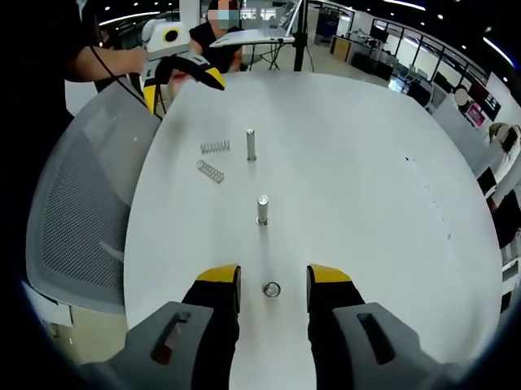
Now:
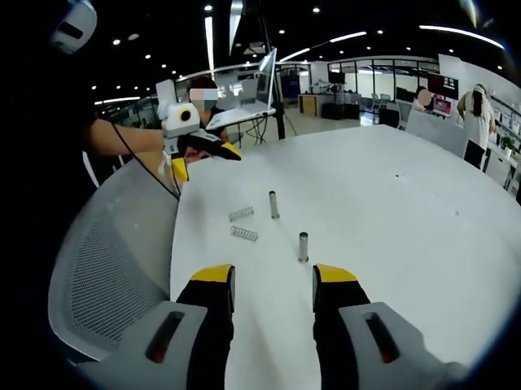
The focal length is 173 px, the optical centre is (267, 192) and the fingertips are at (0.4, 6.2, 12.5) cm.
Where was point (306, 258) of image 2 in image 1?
[265, 221]
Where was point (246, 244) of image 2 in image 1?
[210, 184]
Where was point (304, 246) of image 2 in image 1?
[265, 209]
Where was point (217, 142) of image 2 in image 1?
[204, 66]
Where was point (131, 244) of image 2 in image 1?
[107, 164]
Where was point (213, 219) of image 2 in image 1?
[188, 146]
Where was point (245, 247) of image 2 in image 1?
[208, 187]
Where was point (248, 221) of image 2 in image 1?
[221, 157]
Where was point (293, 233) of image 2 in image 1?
[264, 184]
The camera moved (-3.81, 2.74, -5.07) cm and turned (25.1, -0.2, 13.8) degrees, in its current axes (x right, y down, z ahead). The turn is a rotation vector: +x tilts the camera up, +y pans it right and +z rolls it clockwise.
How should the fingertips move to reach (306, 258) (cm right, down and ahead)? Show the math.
In image 1: (265, 221)
Lens distortion: too large to triangulate
Estimated depth: about 23.9 cm
Right of the camera: about 5.8 cm
Down from the camera: about 9.9 cm
Offset = (right, down, depth) - fingertips = (5.8, 9.9, 23.9) - (0.4, 6.2, 12.5) = (5.4, 3.7, 11.4) cm
Would closing now pinch that exact spot? no
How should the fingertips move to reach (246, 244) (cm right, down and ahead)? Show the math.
In image 1: (210, 184)
Lens distortion: too large to triangulate
Estimated depth: about 28.4 cm
Right of the camera: about -3.6 cm
Down from the camera: about 9.0 cm
Offset = (right, down, depth) - fingertips = (-3.6, 9.0, 28.4) - (0.4, 6.2, 12.5) = (-4.0, 2.8, 15.9) cm
Would closing now pinch that exact spot? no
